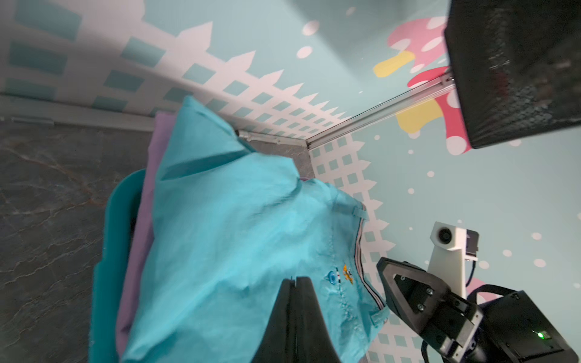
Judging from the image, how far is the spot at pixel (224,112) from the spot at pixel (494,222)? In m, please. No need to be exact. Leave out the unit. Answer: 0.66
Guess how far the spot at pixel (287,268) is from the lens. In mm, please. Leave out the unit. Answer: 212
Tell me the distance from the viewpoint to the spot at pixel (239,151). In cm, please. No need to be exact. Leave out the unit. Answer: 16
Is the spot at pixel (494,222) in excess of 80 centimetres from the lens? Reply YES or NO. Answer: NO
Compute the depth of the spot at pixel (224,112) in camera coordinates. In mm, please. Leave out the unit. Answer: 360
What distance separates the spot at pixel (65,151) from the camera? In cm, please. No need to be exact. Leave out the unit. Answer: 20
